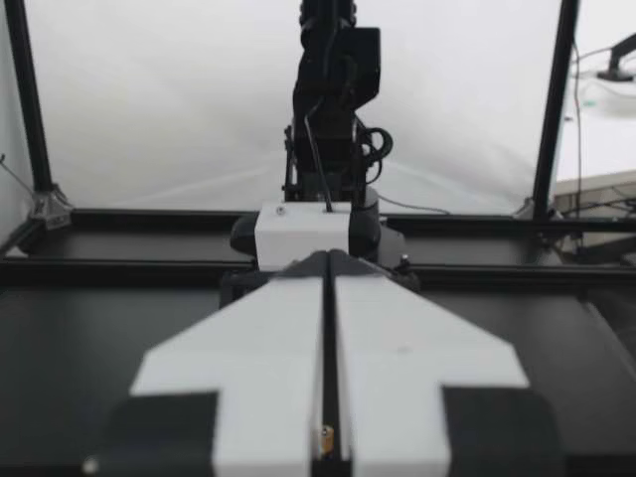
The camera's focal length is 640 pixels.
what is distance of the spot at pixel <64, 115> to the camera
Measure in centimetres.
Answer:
89.4
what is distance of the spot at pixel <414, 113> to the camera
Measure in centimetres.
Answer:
89.2
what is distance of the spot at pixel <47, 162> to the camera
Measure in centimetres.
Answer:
91.6
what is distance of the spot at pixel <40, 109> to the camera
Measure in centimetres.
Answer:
89.1
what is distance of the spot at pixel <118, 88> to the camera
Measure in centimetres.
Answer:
87.9
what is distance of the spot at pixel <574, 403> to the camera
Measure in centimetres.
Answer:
56.6
